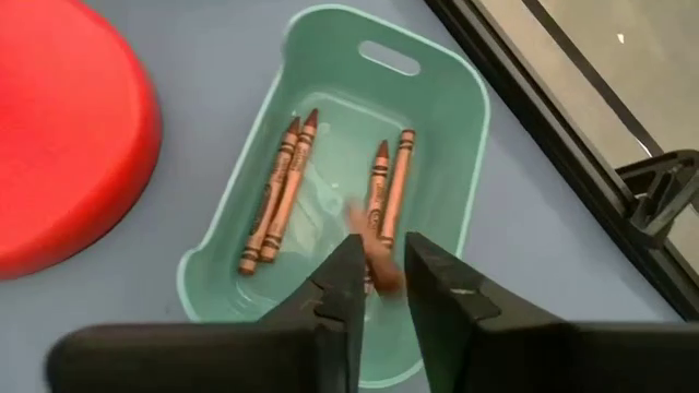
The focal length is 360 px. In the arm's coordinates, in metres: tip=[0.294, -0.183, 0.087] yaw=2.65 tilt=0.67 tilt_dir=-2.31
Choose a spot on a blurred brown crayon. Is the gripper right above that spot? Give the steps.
Blurred brown crayon: at (371, 246)
Where the gripper would land: (337, 275)
Gap right in the picture ~ 0.017 m
Gap up in the picture ~ 0.016 m
Picture right, in the arm's axes = (cos(yaw), sin(yaw)) = (cos(2.65), sin(2.65)) = (-0.882, 0.472)
Picture up, in the arm's axes = (-sin(yaw), cos(yaw)) = (-0.472, -0.882)
Move = gap right * picture right + gap up * picture up = 0.017 * (-0.882, 0.472) + 0.016 * (-0.472, -0.882) = (-0.023, -0.006) m
Goal = tip + move = (0.294, -0.183) + (-0.023, -0.006) = (0.271, -0.189) m
Distance to move = sqrt((-0.023)**2 + (-0.006)**2) = 0.024 m
Lined up (within 0.02 m)? 0.024 >= 0.02, so no
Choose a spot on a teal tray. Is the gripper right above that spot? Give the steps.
Teal tray: at (459, 109)
Where the gripper would land: (337, 275)
Gap right in the picture ~ 0.056 m
Gap up in the picture ~ 0.083 m
Picture right, in the arm's axes = (cos(yaw), sin(yaw)) = (cos(2.65), sin(2.65)) = (-0.882, 0.472)
Picture up, in the arm's axes = (-sin(yaw), cos(yaw)) = (-0.472, -0.882)
Move = gap right * picture right + gap up * picture up = 0.056 * (-0.882, 0.472) + 0.083 * (-0.472, -0.882) = (-0.089, -0.047) m
Goal = tip + move = (0.294, -0.183) + (-0.089, -0.047) = (0.205, -0.230) m
Distance to move = sqrt((-0.089)**2 + (-0.047)**2) = 0.101 m
Lined up (within 0.02 m)? 0.101 >= 0.02, so no
